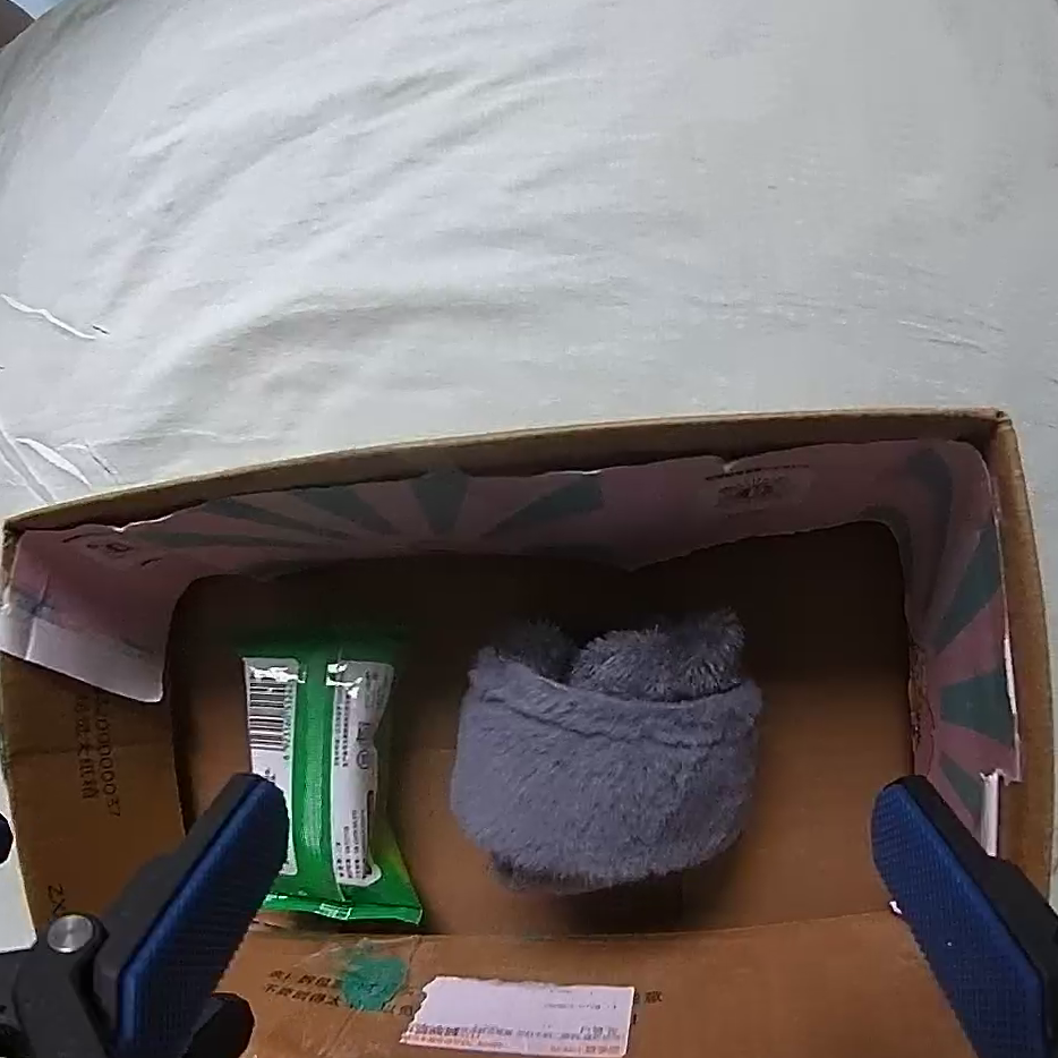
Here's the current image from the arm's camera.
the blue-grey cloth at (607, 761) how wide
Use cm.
8.6cm.
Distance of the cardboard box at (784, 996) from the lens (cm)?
17.1cm.
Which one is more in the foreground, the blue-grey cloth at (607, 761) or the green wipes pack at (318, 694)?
The blue-grey cloth.
